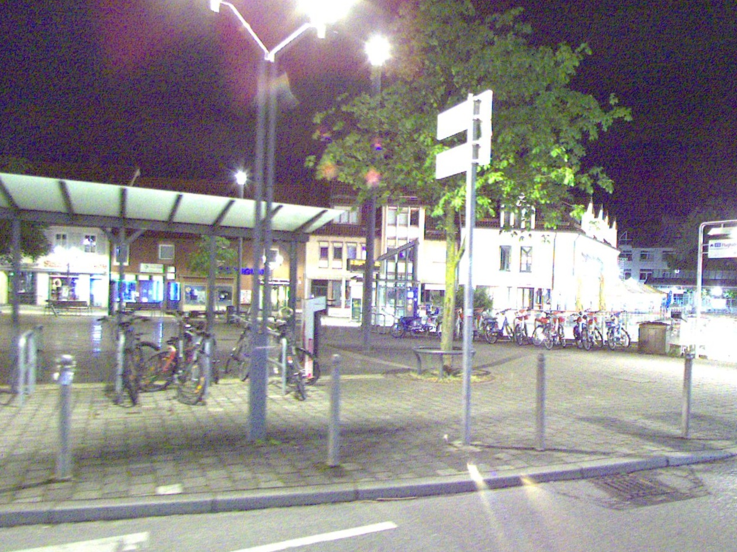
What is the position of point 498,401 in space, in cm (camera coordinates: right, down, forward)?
(174, 161, 758)

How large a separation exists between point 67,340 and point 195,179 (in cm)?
3818

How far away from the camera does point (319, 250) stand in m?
47.7

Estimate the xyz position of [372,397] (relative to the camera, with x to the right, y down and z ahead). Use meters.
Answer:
(0.07, 1.57, 7.78)

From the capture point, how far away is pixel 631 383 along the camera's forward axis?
967 centimetres

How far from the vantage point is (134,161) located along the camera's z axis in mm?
52598

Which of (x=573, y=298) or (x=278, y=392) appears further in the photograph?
(x=573, y=298)

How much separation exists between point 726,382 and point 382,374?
6.27 metres

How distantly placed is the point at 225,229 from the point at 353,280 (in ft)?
93.0

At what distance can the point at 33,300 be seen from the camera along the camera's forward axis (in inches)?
1898

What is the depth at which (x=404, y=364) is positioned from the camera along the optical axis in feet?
38.8

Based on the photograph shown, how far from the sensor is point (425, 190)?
11.6m

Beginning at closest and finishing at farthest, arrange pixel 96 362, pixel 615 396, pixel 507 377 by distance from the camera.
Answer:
1. pixel 615 396
2. pixel 507 377
3. pixel 96 362

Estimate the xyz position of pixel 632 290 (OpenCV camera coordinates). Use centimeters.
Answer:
(2103, 107, 4460)

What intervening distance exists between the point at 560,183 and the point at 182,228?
654 cm

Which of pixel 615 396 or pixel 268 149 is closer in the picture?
pixel 268 149

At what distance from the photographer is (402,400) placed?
766 cm

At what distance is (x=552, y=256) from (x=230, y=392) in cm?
4179

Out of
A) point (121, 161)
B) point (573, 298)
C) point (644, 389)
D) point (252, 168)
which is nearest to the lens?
point (252, 168)

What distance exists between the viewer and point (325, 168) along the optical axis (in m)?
10.5

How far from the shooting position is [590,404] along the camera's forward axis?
25.0 feet

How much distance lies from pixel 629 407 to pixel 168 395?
6031 mm
